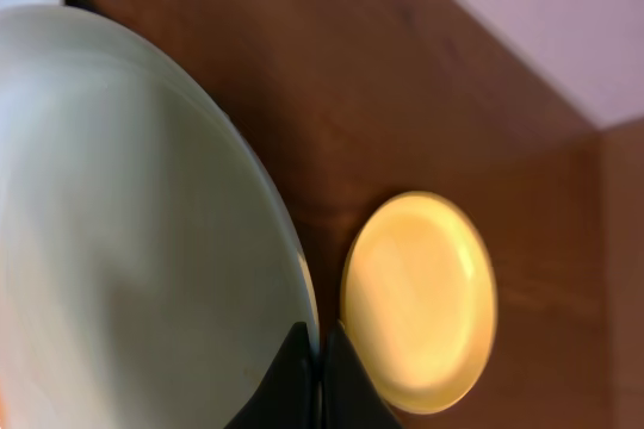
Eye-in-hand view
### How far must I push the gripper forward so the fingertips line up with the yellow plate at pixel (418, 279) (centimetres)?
21.0 centimetres

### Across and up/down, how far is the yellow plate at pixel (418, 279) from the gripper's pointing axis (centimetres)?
9.0 centimetres right / 12.1 centimetres down

